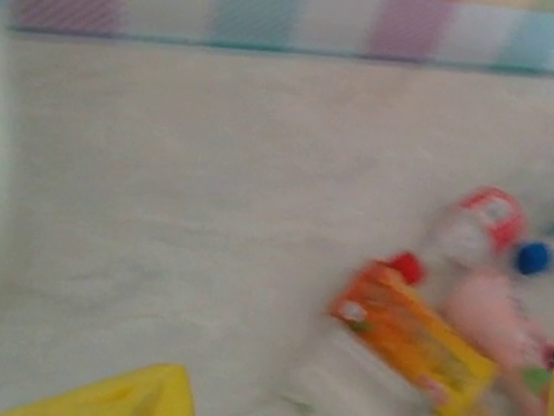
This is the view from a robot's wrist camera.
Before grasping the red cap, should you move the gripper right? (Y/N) Y
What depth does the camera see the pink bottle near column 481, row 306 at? 45.5 centimetres or so.
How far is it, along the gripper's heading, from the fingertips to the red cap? 32.3 centimetres from the fingertips.
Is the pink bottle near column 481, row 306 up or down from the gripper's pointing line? Move down.
